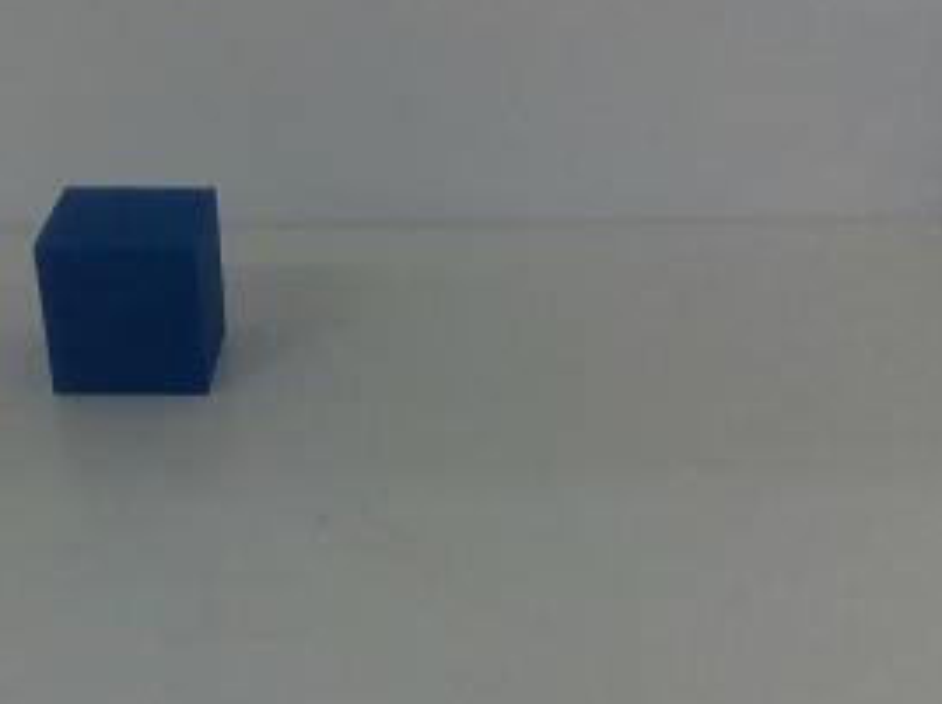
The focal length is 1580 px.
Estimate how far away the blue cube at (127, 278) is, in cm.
51.9
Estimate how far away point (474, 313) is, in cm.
57.0
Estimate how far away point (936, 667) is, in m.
0.39
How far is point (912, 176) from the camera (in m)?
0.63
